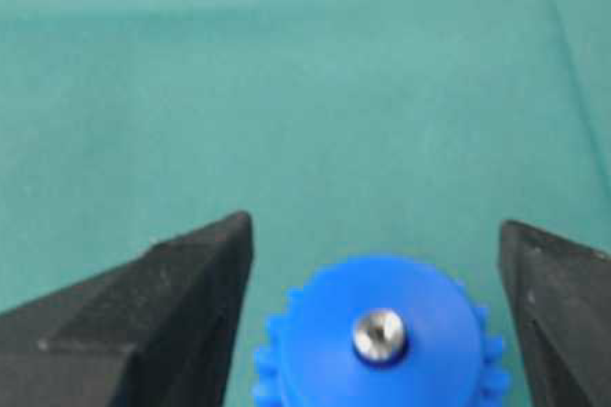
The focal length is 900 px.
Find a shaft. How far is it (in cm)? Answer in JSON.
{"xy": [379, 335], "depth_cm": 21.0}
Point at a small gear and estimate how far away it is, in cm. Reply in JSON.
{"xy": [379, 381], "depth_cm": 20.8}
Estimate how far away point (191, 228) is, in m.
0.280
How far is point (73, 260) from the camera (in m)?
0.274
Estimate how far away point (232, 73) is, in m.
0.314
